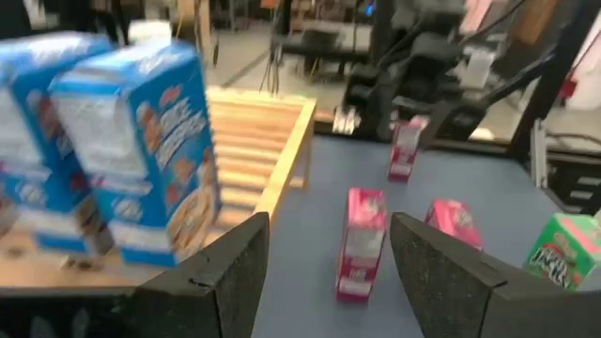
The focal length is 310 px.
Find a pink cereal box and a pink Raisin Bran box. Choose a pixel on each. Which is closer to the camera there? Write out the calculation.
Pink cereal box: at (408, 130), depth ≈ 56.2 cm
Pink Raisin Bran box: at (366, 215), depth ≈ 32.8 cm
Comparison: 32.8 < 56.2
Answer: pink Raisin Bran box
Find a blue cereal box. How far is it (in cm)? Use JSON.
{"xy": [128, 98], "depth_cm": 13.2}
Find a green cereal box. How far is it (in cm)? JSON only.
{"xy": [564, 259], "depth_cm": 33.2}
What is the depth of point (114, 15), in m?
3.75
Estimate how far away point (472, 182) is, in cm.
63.3
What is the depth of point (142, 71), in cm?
14.3
